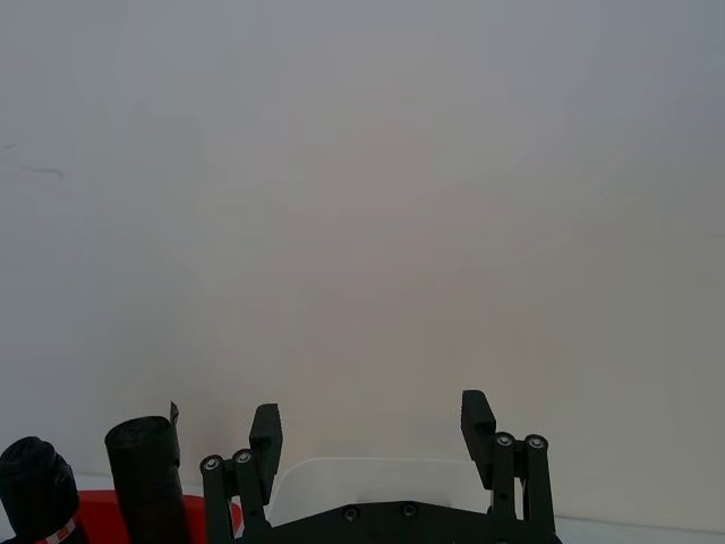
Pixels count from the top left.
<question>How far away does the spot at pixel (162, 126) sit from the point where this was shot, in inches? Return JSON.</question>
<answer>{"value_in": 14.8}</answer>
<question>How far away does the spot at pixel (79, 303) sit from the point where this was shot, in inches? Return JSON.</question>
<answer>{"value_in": 17.5}</answer>
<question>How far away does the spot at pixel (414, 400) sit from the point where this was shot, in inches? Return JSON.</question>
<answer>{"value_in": 16.8}</answer>
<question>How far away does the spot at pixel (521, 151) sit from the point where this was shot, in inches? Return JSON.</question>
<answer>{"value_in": 13.5}</answer>
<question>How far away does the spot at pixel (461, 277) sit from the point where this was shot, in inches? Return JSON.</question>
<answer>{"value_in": 15.0}</answer>
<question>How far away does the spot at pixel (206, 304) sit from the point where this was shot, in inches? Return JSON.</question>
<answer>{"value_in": 16.7}</answer>
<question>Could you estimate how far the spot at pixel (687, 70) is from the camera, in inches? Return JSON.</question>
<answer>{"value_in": 12.1}</answer>
